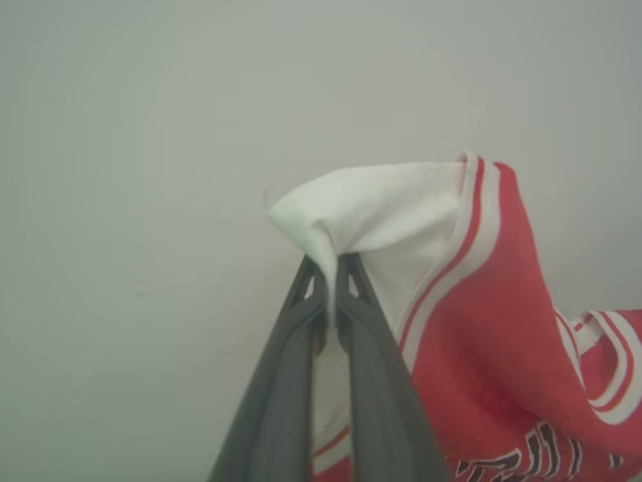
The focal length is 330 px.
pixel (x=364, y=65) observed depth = 261 mm.
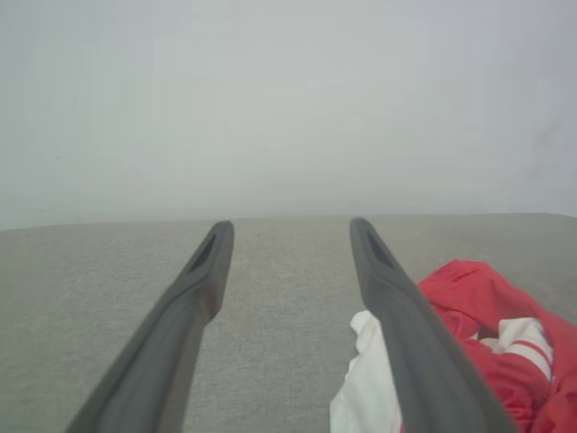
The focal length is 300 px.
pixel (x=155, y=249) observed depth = 381 mm.
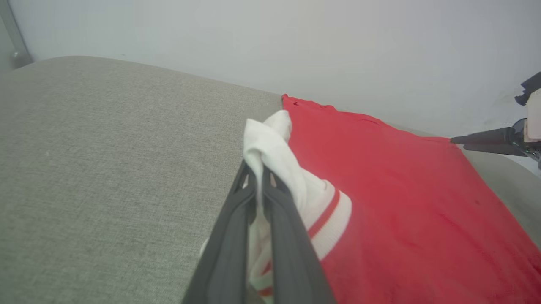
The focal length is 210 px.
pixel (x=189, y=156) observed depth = 212 mm.
